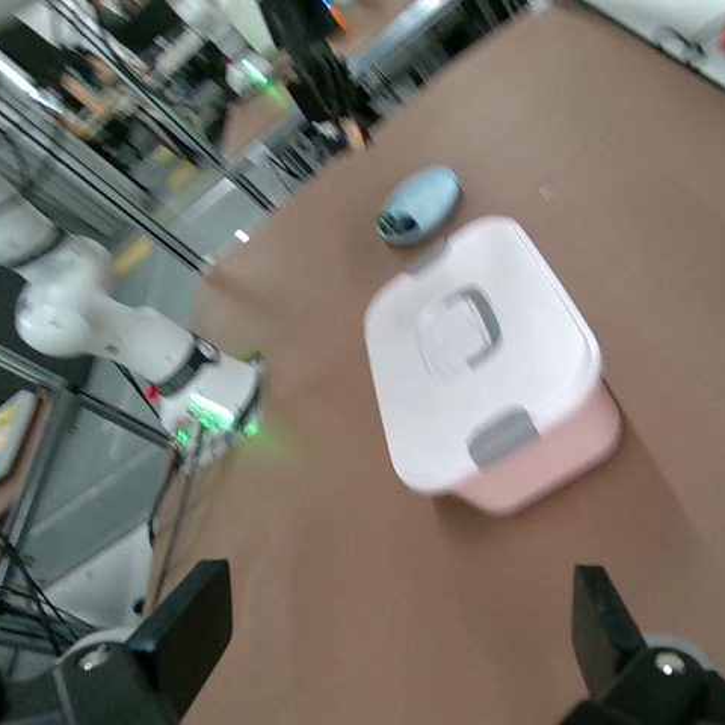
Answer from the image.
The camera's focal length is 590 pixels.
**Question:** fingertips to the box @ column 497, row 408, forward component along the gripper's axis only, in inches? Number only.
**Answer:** 15.1

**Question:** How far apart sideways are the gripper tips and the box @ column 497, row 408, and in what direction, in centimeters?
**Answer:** right 6.3

